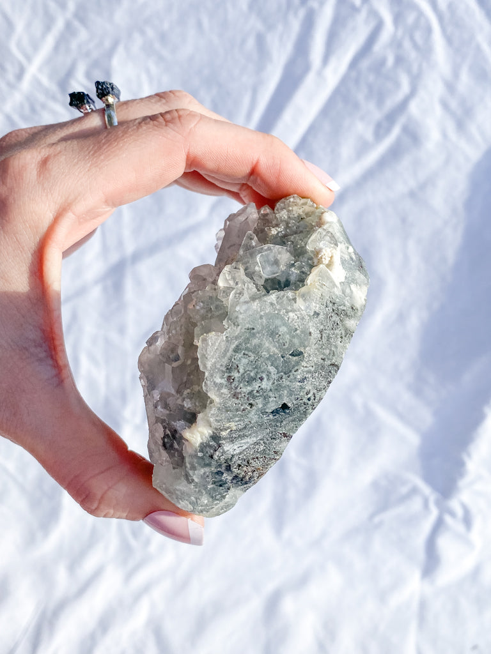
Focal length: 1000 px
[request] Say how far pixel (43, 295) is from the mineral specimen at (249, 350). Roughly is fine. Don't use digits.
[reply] seven centimetres
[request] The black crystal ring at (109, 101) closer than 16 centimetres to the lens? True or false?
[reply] false
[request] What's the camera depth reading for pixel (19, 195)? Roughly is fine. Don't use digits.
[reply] thirty centimetres
